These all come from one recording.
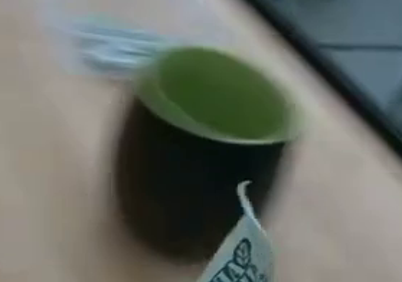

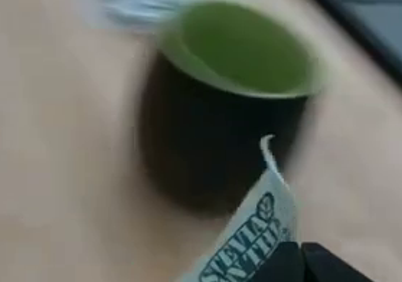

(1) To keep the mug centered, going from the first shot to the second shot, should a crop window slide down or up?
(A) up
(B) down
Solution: (A)
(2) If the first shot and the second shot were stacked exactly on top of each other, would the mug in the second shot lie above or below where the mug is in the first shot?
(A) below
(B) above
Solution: (B)
